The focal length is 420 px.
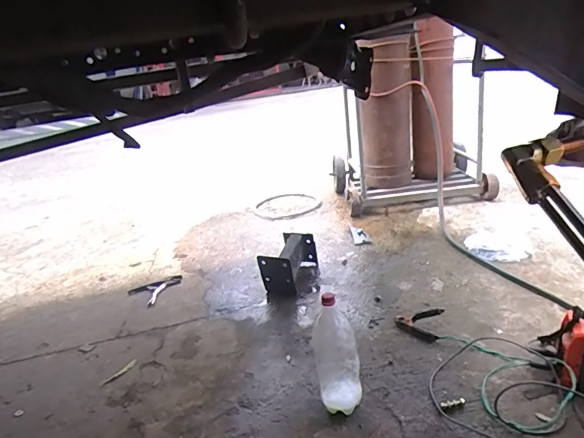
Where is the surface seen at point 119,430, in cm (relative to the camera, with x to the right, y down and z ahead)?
(-39.6, 48.7, 96.6)

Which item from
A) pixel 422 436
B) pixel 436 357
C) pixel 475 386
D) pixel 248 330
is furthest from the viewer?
pixel 248 330

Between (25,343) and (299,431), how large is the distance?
0.864m

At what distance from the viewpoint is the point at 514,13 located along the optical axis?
333mm

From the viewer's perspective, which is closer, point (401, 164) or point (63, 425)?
point (63, 425)

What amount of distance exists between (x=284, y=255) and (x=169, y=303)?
1.398 feet

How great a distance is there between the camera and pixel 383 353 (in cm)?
112.4

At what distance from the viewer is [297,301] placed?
137.1 centimetres

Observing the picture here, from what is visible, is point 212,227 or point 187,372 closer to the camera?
point 187,372

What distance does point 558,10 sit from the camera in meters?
0.337

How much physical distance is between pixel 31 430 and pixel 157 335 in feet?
1.255

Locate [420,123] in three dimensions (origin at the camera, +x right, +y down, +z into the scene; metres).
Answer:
(0.613, -0.457, 2.005)

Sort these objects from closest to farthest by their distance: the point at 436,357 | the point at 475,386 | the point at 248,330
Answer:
the point at 475,386, the point at 436,357, the point at 248,330

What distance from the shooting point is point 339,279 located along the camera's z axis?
4.878ft

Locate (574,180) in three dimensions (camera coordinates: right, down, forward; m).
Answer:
(1.484, -0.200, 2.210)

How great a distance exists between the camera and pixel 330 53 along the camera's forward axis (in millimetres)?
1066

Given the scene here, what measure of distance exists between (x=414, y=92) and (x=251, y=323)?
1.238 m

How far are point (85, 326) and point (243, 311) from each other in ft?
1.607

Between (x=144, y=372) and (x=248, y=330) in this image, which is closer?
(x=144, y=372)

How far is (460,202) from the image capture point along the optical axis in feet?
6.490

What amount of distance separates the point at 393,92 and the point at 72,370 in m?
1.582

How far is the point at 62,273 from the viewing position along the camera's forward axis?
63.38 inches

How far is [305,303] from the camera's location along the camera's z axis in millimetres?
1365
